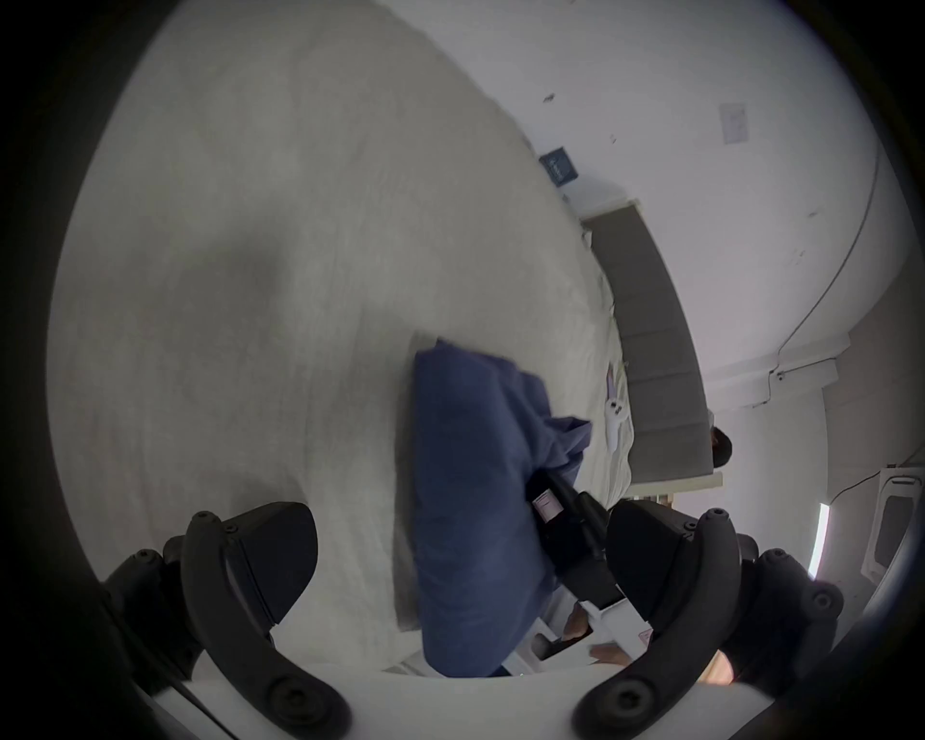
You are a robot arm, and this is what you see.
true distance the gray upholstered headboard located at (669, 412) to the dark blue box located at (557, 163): 103.5 centimetres
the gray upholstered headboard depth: 67.3 centimetres
